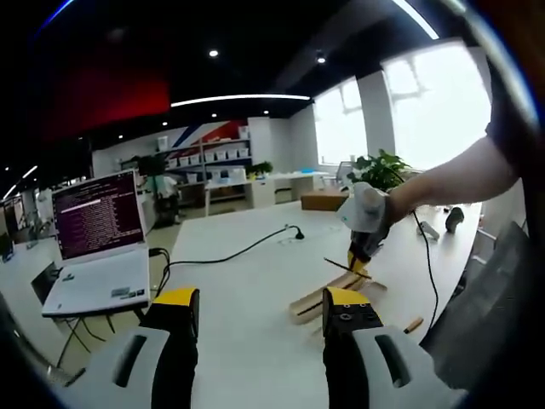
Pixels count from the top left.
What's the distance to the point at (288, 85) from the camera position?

Roughly 3723 millimetres.

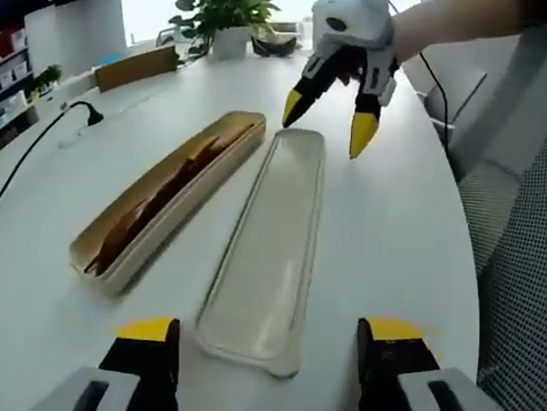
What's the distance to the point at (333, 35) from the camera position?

Roughly 217 millimetres.

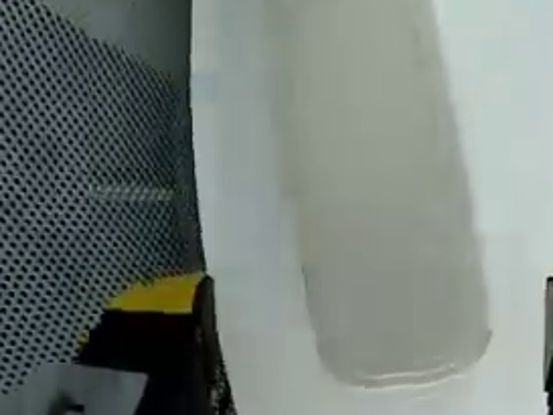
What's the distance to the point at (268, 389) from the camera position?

Roughly 173 millimetres.

